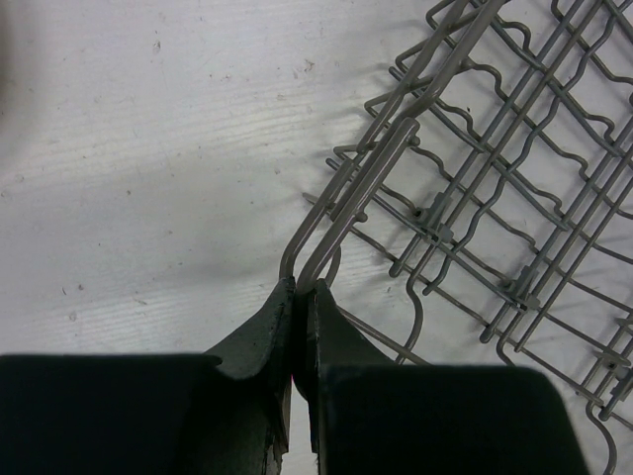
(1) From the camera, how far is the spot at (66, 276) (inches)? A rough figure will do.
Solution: Maybe 8 inches.
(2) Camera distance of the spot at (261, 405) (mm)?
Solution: It's about 76 millimeters away.
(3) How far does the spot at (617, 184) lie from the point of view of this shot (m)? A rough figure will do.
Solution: 0.26 meters, roughly.
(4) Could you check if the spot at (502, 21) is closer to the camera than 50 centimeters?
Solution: Yes
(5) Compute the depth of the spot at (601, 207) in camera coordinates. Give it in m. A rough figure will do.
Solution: Roughly 0.26 meters.
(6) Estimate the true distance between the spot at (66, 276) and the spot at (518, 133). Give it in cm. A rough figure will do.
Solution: 26 centimeters
